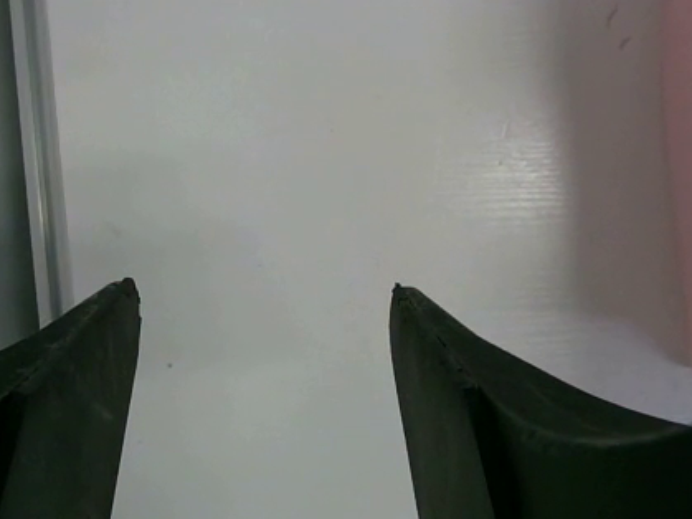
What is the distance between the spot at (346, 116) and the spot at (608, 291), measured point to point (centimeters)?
about 18.9 centimeters
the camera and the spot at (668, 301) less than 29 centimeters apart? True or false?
false
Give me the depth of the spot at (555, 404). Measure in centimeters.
about 8.1 centimeters
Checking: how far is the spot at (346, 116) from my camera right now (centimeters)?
about 39.4 centimeters
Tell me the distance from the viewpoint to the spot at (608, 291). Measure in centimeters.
about 40.0 centimeters
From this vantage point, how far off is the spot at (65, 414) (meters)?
about 0.098 meters
